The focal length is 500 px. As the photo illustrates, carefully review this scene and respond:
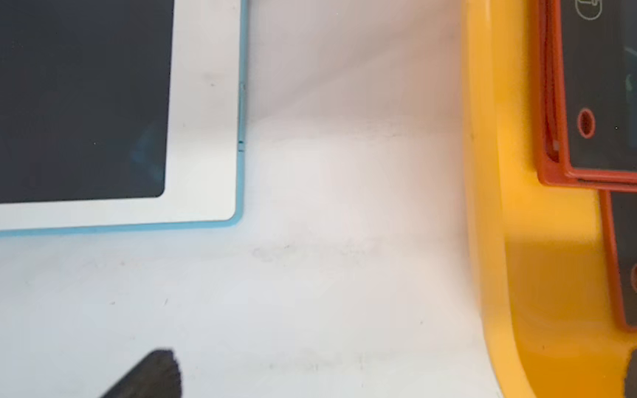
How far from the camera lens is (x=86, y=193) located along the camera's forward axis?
213mm

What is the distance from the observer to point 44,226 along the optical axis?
0.21 metres

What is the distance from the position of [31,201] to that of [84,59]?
5.4cm

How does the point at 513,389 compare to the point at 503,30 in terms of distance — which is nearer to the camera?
the point at 513,389

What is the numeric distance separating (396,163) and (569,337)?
96 millimetres

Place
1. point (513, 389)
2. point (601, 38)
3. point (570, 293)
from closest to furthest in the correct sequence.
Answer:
point (513, 389) < point (601, 38) < point (570, 293)

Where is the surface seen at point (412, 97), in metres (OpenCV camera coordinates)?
(0.042, -0.042, 0.210)

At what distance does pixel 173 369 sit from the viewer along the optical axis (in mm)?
107

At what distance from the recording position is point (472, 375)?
0.685ft

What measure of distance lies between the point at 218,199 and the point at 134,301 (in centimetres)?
4.7

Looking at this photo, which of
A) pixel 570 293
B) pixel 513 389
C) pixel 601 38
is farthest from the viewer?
pixel 570 293

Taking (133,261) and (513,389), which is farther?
(133,261)

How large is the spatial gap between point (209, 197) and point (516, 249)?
12.5cm

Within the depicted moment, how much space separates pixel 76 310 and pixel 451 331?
0.14m

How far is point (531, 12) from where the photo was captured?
0.665 ft

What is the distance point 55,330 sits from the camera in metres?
0.22

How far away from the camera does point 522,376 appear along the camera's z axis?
5.30 inches

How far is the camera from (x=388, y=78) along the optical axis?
0.21m

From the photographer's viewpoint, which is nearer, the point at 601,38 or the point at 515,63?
the point at 601,38

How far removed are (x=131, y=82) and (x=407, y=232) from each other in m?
0.13

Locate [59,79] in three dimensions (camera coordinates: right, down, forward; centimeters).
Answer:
(-10.0, -4.7, 21.3)

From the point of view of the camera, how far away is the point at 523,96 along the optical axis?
0.20 meters

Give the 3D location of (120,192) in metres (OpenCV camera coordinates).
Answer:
(-0.074, -0.005, 0.212)
